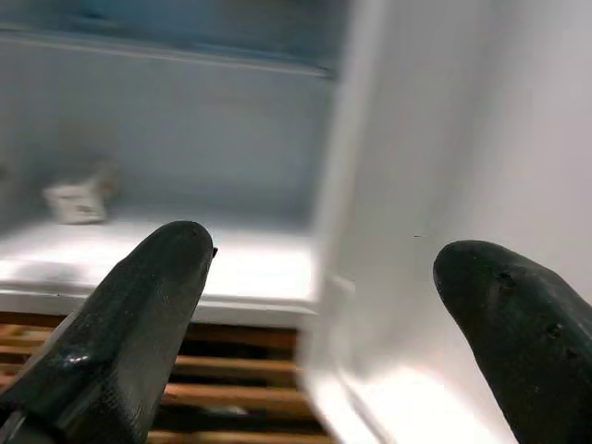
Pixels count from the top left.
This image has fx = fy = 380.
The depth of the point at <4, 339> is 0.31 meters.
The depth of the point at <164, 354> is 0.07 meters.
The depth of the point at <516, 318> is 0.07 meters.
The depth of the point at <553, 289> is 0.07 meters.
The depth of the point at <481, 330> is 0.08 meters.
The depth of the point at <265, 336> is 0.33 meters.
